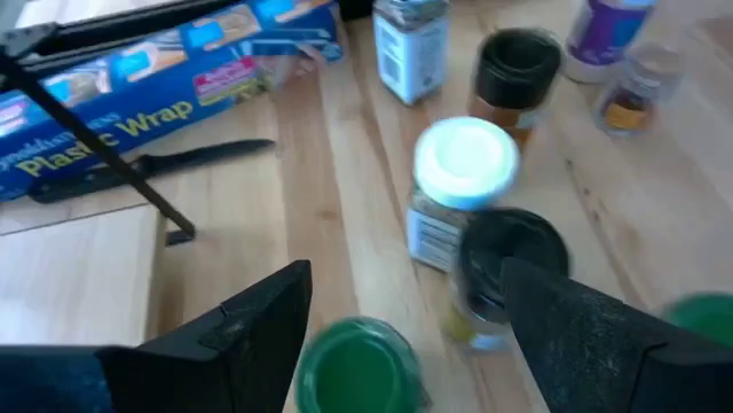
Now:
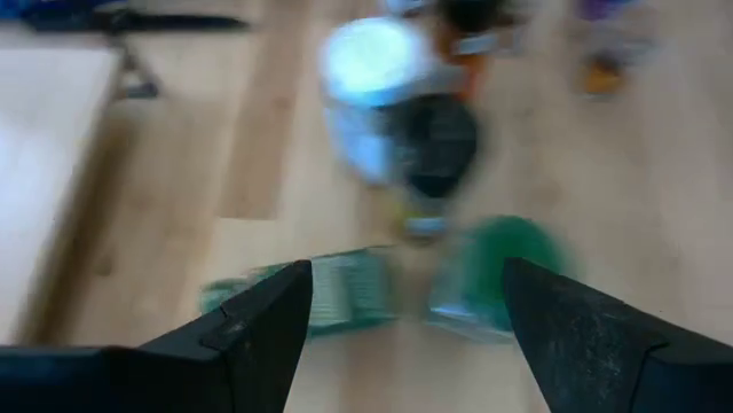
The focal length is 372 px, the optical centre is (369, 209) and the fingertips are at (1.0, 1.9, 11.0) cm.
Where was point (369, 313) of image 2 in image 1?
out of view
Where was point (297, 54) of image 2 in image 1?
[325, 159]
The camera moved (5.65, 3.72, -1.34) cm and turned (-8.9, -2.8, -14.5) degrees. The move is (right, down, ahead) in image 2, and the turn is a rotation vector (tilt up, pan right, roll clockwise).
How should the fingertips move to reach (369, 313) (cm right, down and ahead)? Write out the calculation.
Match in image 1: out of view, so can't triangulate
Depth ≈ 19.5 cm
Right of the camera = (x − centre x) × depth ÷ focal length = (369 − 369) × 19.5 ÷ 372 = 0.0 cm
Down from the camera = (y − centre y) × depth ÷ focal length = (313 − 209) × 19.5 ÷ 372 = 5.5 cm
Offset = (right, down, depth) − fingertips = (0.0, 5.5, 19.5) − (1.0, 1.9, 11.0) = (-1.0, 3.6, 8.5) cm
Between the fingers? no
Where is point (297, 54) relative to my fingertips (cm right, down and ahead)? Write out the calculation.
Match in image 1: (325, 159)
Lens distortion: small
Corrected for the turn = (325, 159) rotated by (8.9, 2.8, 14.5) degrees = (364, 92)
Disparity in x = 364 − 297 = 67 px
Pixels from centre = 364 − 369 = -5 px
Depth = (focal length × move right − pixels from centre × move ahead) ÷ disparity = (372 × 5.65 − (-5) × (-1.34)) ÷ 67 = (2101.8 − 6.7) ÷ 67 = 2095.1 ÷ 67 = 31.3 cm
Right of the camera = (x − centre x) × depth ÷ focal length = (297 − 369) × 31.3 ÷ 372 = -6.1 cm
Down from the camera = (y − centre y) × depth ÷ focal length = (54 − 209) × 31.3 ÷ 372 = -13.0 cm
Offset = (right, down, depth) − fingertips = (-6.1, -13.0, 31.3) − (1.0, 1.9, 11.0) = (-7.1, -14.9, 20.3) cm
Between the fingers? no
